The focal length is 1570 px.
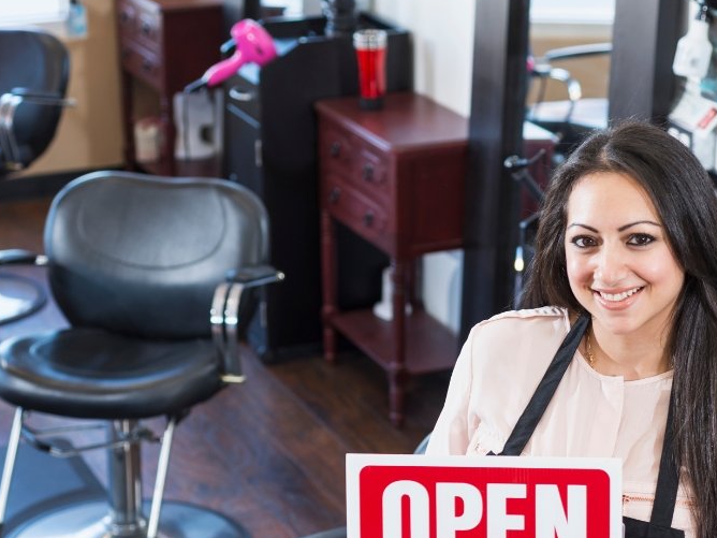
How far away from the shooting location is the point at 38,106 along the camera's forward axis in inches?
217

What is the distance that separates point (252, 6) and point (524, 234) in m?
1.81

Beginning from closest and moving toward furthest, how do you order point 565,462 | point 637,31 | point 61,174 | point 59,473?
point 565,462
point 637,31
point 59,473
point 61,174

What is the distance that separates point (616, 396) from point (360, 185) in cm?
283

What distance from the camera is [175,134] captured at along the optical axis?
20.6ft

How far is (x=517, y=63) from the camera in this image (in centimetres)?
435

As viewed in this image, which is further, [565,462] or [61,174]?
[61,174]

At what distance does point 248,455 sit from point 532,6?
4.97ft

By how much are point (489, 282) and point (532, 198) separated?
30 cm

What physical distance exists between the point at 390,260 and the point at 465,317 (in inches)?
20.8

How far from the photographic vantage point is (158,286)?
3933 millimetres

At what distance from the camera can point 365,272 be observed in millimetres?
5223

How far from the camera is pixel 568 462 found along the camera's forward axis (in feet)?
5.87

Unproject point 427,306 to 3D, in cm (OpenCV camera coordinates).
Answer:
(23, 12, 517)

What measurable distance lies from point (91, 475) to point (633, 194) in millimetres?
2893

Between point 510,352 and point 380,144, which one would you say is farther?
point 380,144

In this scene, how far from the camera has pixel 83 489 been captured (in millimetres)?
4385

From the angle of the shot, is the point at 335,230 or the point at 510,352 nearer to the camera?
the point at 510,352

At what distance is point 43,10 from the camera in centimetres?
669

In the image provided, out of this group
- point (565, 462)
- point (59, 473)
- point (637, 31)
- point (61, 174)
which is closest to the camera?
point (565, 462)

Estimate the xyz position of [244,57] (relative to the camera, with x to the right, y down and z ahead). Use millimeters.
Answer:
(-366, -678, 5084)

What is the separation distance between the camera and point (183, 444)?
184 inches

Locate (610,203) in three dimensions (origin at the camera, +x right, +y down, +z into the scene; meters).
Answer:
(0.31, -0.08, 1.91)
